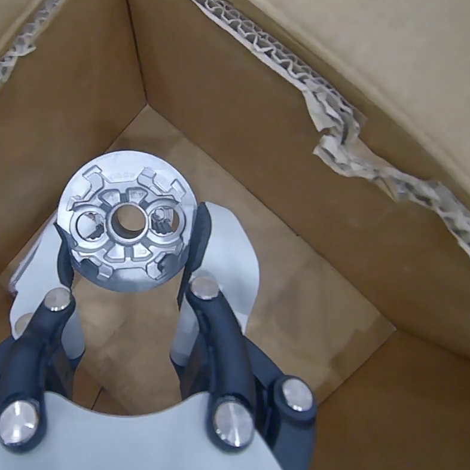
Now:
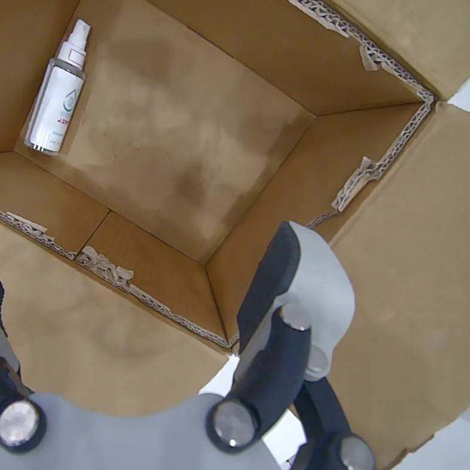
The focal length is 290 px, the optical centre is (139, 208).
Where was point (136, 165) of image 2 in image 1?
[146, 340]
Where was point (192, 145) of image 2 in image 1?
hidden
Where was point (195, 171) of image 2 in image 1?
hidden
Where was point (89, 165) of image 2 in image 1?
[83, 324]
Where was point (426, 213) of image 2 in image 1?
out of view
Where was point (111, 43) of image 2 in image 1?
hidden
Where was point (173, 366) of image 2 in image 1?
out of view
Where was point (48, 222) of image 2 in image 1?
out of view
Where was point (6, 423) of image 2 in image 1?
on the gripper
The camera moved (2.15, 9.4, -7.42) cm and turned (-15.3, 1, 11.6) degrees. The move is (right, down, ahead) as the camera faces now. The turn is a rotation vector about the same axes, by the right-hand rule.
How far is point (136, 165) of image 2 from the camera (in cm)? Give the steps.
Match in image 1: (146, 340)
Lens distortion: small
Corrected for the turn = (146, 340) rotated by (15.3, -1, -11.6) degrees = (157, 252)
Shift in y = 252 - 165 = 87 px
Pixels from centre = 252 - 208 = 44 px
Depth = (focal length × move down - pixels from centre × move ahead) / shift = (290 × 9.4 - 44 × (-7.42)) / 87 = (2726 - (-326.48)) / 87 = 3052.48 / 87 = 35.1 cm
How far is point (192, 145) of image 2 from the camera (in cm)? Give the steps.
Match in image 1: hidden, so can't triangulate
Depth ≈ 33.8 cm
